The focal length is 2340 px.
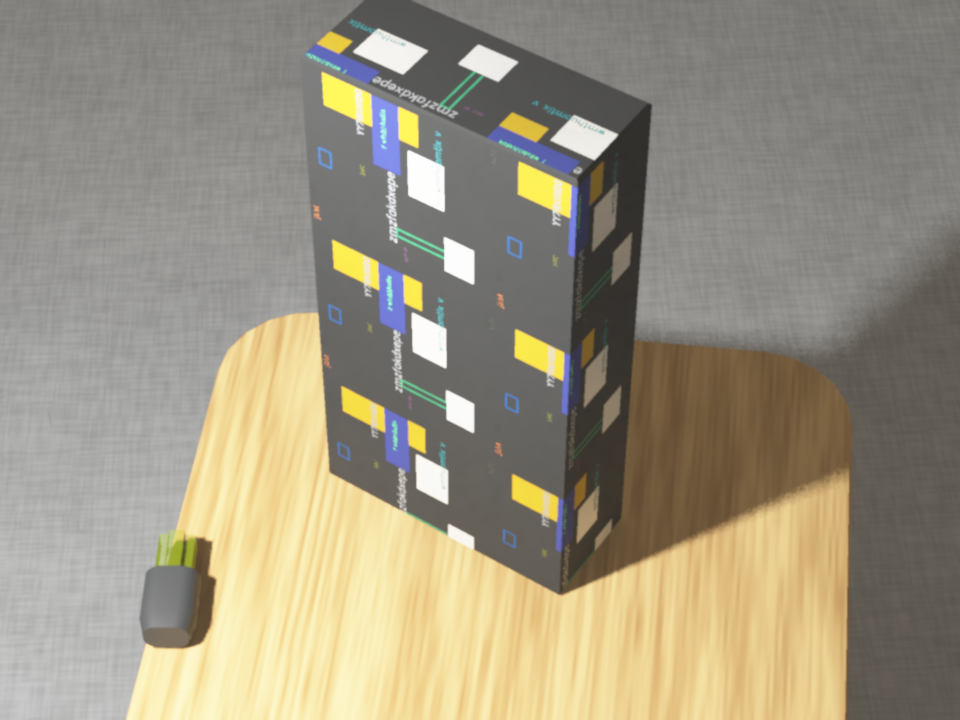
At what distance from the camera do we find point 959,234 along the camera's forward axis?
3.780 feet

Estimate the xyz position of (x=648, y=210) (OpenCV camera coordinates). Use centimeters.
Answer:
(8.4, -7.4, 116.3)

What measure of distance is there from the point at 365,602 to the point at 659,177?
0.484 meters

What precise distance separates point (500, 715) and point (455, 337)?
0.119 m

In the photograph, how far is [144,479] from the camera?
104.5cm

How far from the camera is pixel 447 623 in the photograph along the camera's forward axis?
73.9 cm

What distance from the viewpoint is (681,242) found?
1148 mm

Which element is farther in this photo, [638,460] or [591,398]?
[638,460]

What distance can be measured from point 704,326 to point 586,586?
1.242 feet

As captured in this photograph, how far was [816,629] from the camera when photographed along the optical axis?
738 millimetres

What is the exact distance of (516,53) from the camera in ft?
2.124

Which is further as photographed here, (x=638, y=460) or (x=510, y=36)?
(x=510, y=36)

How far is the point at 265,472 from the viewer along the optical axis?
781mm

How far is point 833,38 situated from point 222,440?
1.888 feet

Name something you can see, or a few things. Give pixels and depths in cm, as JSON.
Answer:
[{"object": "box", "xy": [475, 281], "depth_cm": 66.6}]

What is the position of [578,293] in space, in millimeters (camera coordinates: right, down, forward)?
(27, -18, 647)

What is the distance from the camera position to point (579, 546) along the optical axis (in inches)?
29.21
